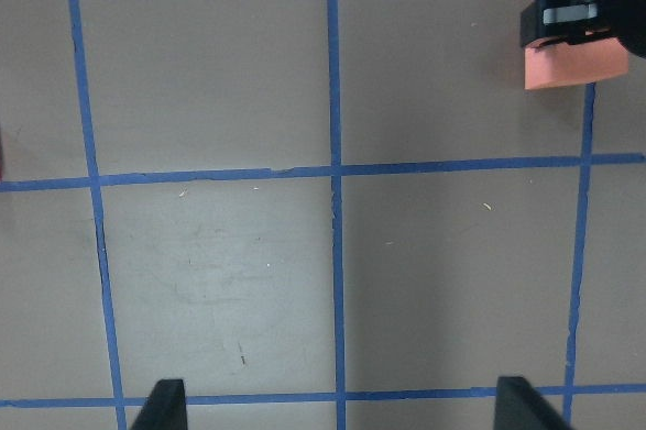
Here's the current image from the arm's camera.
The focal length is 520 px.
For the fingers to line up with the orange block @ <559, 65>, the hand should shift 19 centimetres right.
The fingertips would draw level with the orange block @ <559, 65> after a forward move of 30 centimetres.
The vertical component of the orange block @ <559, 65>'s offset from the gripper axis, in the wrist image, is 14 centimetres up.
